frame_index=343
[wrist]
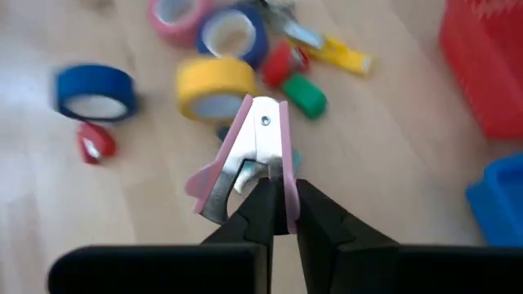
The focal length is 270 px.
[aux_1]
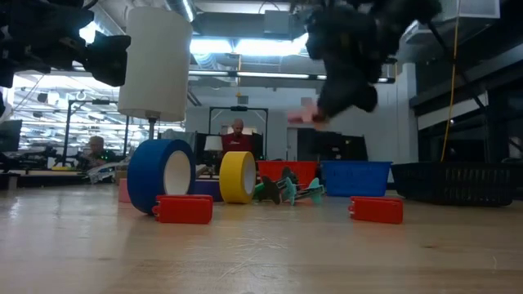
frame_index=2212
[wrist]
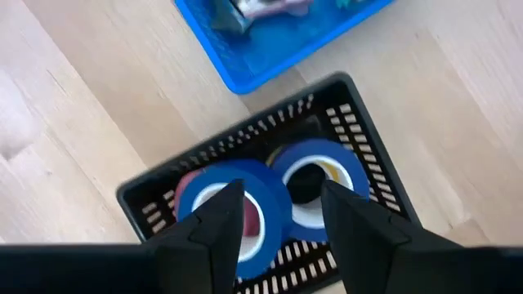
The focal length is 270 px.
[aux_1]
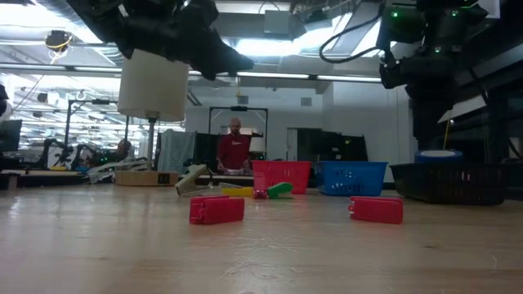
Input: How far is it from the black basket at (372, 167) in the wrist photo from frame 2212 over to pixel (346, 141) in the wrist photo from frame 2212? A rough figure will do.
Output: roughly 1 inch
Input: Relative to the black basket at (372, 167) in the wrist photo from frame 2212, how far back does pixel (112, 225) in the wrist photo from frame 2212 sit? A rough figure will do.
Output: roughly 2 inches
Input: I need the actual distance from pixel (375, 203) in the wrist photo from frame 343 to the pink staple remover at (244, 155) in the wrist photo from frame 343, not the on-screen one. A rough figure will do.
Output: roughly 5 inches
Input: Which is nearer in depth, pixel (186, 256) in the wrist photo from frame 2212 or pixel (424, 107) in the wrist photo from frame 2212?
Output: pixel (186, 256) in the wrist photo from frame 2212
